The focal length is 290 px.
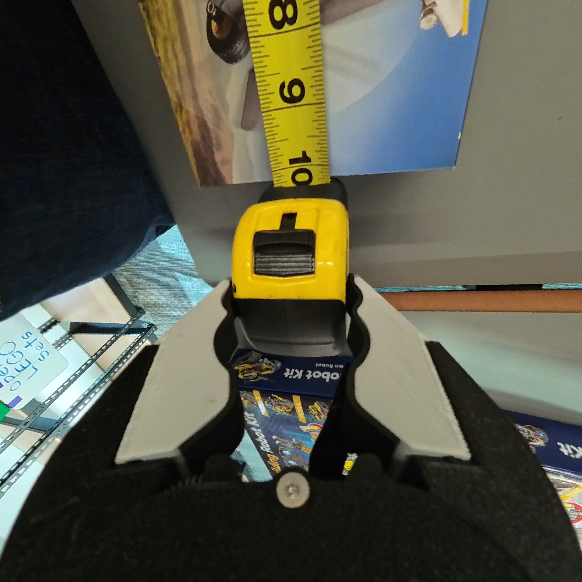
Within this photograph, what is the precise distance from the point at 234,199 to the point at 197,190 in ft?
0.124

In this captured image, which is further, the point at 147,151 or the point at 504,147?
the point at 147,151

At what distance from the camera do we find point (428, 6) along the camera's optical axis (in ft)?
0.362

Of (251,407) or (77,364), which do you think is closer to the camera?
(251,407)

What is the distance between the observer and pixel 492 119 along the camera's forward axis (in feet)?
0.633

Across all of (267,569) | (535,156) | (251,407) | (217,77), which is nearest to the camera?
(267,569)

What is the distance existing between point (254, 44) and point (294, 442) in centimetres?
37.5

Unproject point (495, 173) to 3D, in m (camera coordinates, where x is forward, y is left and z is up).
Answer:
(0.209, -0.148, 0.083)

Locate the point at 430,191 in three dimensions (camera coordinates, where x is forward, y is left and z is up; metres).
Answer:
(0.227, -0.110, 0.077)

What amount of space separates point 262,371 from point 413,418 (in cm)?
27.5

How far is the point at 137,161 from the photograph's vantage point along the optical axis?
0.261 m

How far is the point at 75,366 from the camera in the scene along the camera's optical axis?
1.800 meters

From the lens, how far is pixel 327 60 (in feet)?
0.417

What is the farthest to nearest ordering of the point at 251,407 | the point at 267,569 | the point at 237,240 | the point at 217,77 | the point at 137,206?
1. the point at 251,407
2. the point at 137,206
3. the point at 217,77
4. the point at 237,240
5. the point at 267,569

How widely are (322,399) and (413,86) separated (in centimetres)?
25.5

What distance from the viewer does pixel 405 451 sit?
0.195 feet

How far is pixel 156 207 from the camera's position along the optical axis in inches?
11.18

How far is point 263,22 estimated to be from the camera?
0.404 feet

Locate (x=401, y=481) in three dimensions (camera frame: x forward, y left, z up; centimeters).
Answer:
(6.3, -2.6, -4.4)

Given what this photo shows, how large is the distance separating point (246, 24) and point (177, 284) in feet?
4.484

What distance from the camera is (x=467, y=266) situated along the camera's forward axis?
0.828 feet

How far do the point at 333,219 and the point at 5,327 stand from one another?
1.396 metres

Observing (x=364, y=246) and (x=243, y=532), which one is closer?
(x=243, y=532)
